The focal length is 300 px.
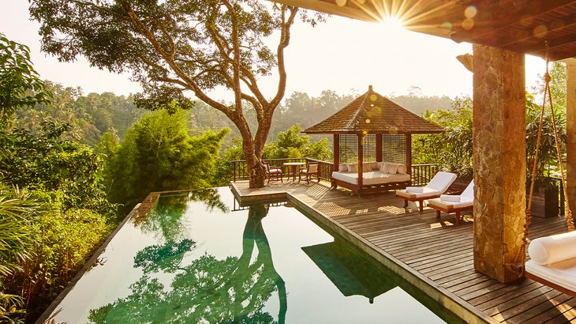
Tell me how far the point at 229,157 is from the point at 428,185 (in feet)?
39.8

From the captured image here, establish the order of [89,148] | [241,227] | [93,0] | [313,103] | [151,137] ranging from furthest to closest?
[313,103], [151,137], [93,0], [241,227], [89,148]

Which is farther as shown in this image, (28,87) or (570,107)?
(570,107)

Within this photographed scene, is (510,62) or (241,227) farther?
(241,227)

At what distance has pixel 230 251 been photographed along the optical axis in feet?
20.3

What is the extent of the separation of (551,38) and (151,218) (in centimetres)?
899

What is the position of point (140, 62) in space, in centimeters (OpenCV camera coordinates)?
(-546, -369, 1113)

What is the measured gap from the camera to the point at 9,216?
276cm

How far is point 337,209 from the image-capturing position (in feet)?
26.2

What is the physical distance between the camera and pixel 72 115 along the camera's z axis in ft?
122

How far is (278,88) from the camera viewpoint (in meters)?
12.6

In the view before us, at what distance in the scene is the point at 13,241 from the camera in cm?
281

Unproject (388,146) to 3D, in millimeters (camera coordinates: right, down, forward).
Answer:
(3861, -591, 11570)

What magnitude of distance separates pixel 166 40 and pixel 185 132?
3766 mm

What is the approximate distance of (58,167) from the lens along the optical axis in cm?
516

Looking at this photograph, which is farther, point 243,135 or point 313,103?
point 313,103

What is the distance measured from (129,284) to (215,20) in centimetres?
954

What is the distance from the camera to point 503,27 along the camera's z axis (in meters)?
2.97

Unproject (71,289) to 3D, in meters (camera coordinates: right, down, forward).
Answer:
(-3.09, 1.82, 4.30)

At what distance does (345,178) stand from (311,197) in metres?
1.40

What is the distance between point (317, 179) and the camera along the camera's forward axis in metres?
13.0

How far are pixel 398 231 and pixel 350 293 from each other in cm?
205

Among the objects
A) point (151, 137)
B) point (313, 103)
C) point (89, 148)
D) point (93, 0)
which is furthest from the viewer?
point (313, 103)
